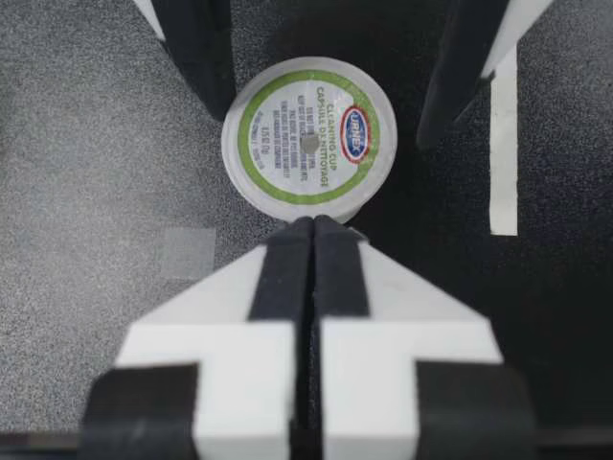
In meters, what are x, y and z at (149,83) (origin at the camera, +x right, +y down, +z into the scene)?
(-0.056, -0.057, 0.223)

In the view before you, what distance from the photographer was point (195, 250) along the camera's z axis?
20.7 centimetres

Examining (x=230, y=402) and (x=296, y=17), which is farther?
(x=296, y=17)

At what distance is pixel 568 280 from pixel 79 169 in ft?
0.561

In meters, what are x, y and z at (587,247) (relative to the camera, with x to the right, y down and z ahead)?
(0.092, 0.003, 0.197)

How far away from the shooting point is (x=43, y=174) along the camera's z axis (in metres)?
0.219

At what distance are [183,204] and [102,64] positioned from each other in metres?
0.064

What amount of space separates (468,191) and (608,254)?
0.048 meters

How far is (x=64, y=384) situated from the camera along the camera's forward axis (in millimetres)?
201

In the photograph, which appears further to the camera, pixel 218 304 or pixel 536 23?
pixel 536 23

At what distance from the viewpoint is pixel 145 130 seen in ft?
0.718

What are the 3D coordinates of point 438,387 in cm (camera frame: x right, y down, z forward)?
(1.4, 1.5, 6.2)

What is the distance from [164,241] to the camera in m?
0.209

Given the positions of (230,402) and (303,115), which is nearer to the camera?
(230,402)

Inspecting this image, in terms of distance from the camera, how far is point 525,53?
0.213 meters

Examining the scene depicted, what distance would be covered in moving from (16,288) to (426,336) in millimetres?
181

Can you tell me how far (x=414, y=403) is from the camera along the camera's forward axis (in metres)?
0.060

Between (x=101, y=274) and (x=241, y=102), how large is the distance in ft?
0.258

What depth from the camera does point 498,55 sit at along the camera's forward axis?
0.137m

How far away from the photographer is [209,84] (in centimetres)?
16.7
